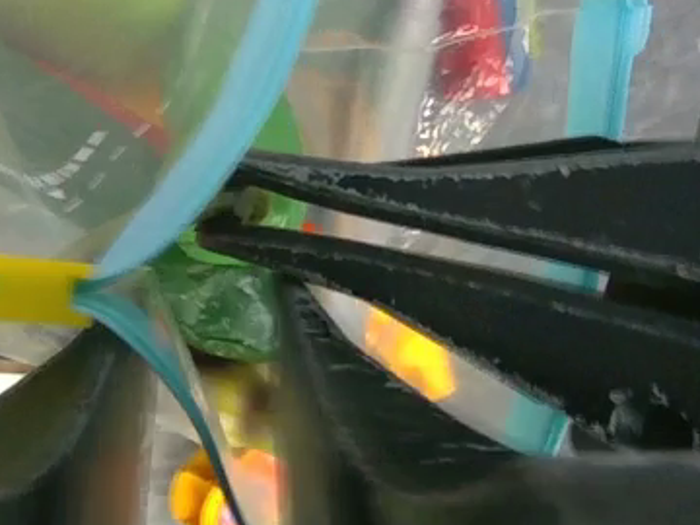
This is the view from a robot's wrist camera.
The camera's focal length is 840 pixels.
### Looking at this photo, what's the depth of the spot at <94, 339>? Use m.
Approximately 0.106 meters.

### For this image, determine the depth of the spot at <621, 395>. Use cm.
The depth is 11.1 centimeters.

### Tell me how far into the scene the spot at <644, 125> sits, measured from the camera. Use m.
Looks like 0.597 meters.

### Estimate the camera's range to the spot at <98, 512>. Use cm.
Depth: 7.9 centimeters.

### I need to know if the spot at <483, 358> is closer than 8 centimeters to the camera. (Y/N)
N.

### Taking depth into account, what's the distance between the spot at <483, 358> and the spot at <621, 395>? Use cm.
1.8 centimeters or so.

